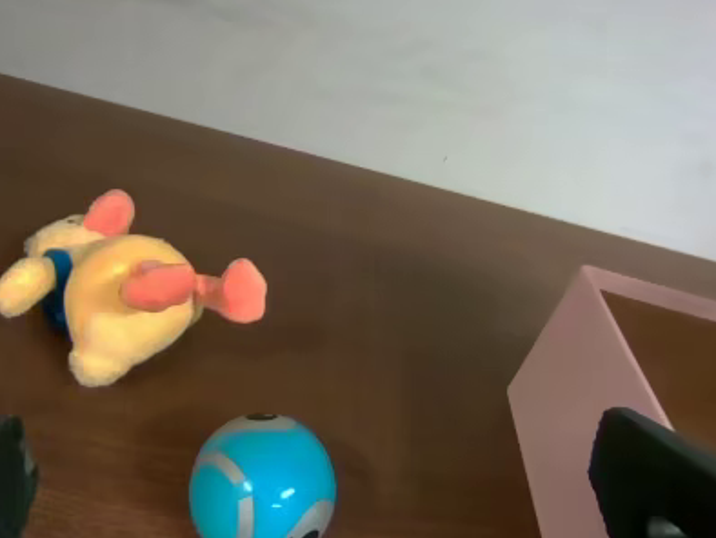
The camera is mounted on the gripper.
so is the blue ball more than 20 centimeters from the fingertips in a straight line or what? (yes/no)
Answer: No
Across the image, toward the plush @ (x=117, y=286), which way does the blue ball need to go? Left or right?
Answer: Left
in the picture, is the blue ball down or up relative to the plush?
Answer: Down
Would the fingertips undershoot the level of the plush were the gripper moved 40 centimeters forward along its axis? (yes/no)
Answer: No
